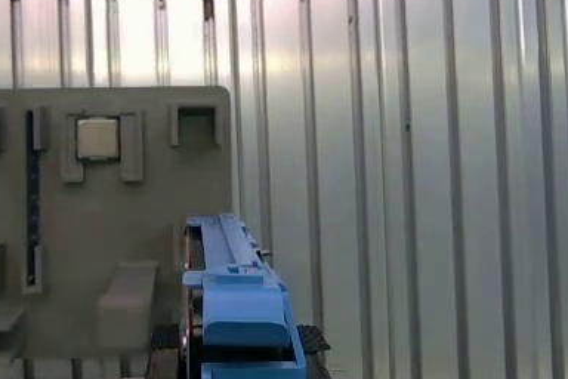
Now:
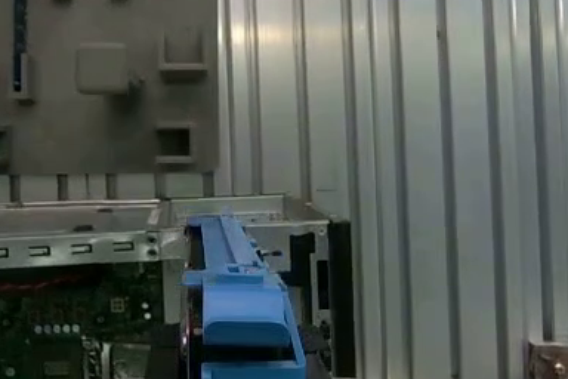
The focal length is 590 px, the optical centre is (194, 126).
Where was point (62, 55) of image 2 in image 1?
[76, 242]
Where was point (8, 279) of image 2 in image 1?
out of view
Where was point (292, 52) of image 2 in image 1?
[308, 232]
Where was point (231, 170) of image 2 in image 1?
hidden
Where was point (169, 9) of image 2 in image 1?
[184, 194]
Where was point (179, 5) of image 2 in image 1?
[194, 189]
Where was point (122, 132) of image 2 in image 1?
hidden
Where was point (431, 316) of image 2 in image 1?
out of view
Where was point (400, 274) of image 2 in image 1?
out of view
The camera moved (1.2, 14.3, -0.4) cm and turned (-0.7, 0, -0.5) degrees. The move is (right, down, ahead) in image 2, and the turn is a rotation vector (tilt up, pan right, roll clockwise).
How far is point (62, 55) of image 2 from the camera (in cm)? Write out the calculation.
Same point in image 1: (76, 242)
Lens distortion: small
Without the rotation = (76, 242) rotated by (0.7, 0, 0.5) degrees = (75, 234)
Shift in y = 234 - 55 = 179 px
Pixels from centre = 234 - 126 = 108 px
Depth = (focal length * move down - pixels from centre * move ahead) / shift = (590 * 14.3 - 108 * (-0.4)) / 179 = (8437 - (-43.2)) / 179 = 8480.2 / 179 = 47.4 cm
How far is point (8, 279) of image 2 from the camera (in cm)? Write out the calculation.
Same point in image 1: out of view, so can't triangulate
Depth by eye ≈ 31.8 cm
